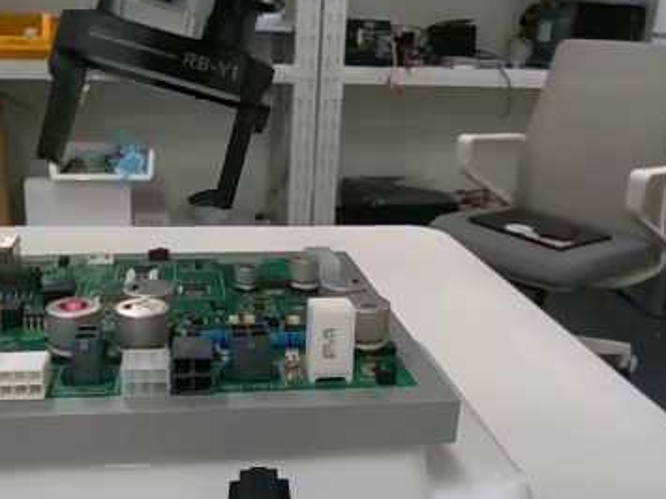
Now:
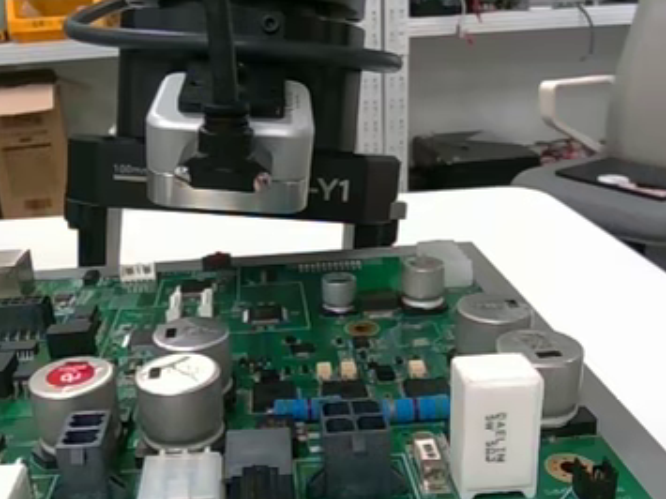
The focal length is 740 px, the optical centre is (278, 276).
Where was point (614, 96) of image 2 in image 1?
[524, 153]
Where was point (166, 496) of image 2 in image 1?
[137, 366]
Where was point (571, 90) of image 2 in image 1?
[486, 145]
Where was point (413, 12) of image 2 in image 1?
[348, 61]
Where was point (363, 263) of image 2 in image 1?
[265, 260]
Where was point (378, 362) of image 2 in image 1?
[269, 317]
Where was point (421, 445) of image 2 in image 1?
[289, 354]
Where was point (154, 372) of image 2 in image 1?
[127, 306]
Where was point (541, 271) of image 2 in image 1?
[432, 296]
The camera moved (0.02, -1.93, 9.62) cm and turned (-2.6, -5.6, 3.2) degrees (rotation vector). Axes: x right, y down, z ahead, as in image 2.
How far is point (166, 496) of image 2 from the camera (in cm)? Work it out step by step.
Same point in image 1: (137, 366)
Lens distortion: small
Corrected for the turn = (137, 366) rotated by (2.6, 5.6, -3.2) degrees = (215, 337)
Disparity in y = 337 - 496 = -159 px
Pixels from centre = 337 - 276 = 61 px
Depth = (focal length * move down - pixels from centre * move ahead) / disparity = (740 * (-1.93) - 61 * 9.62) / (-159) = (-1428.2 - 586.82) / (-159) = -2015.02 / (-159) = 12.7 cm
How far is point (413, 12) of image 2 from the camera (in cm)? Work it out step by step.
Same point in image 1: (348, 61)
Lens distortion: small
Corrected for the turn = (348, 61) rotated by (2.6, 5.6, -3.2) degrees = (410, 15)
Disparity in x = 410 - 413 = -3 px, too small to triangulate
Depth by eye ≈ 246.7 cm
